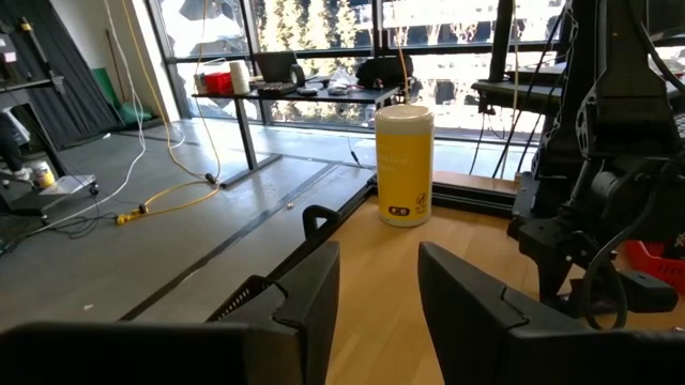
depth reading for the white cap at (405, 111): 61cm
depth reading for point (131, 142): 417cm
depth reading for point (444, 110): 319cm
depth reading for point (154, 205): 267cm
depth reading for point (131, 170): 336cm
